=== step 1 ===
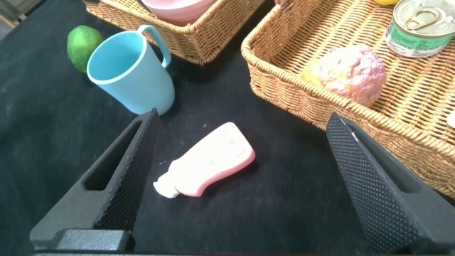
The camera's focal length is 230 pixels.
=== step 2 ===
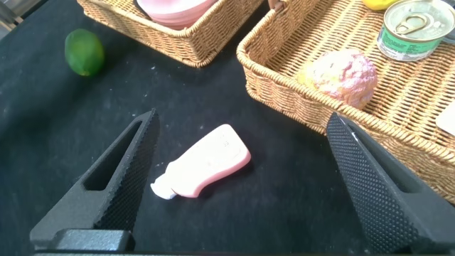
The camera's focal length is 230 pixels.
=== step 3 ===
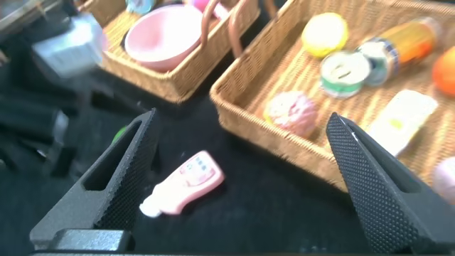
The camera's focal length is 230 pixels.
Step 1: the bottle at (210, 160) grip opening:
48 millimetres
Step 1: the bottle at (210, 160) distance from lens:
250 millimetres
